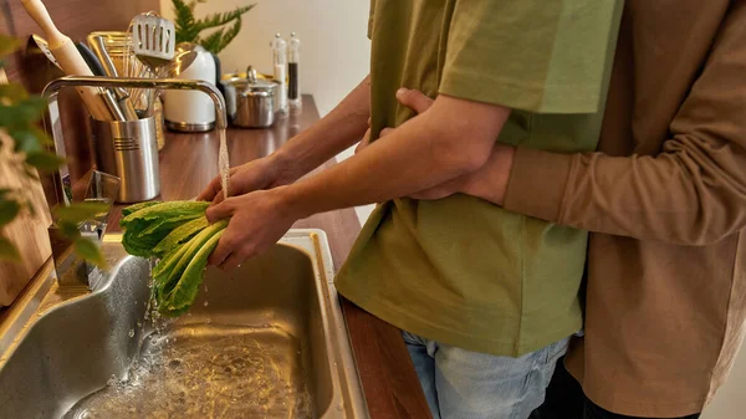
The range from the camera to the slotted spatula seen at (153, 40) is 5.1 ft.
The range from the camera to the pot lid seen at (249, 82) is 7.1 ft.
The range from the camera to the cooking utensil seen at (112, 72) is 5.1 ft.
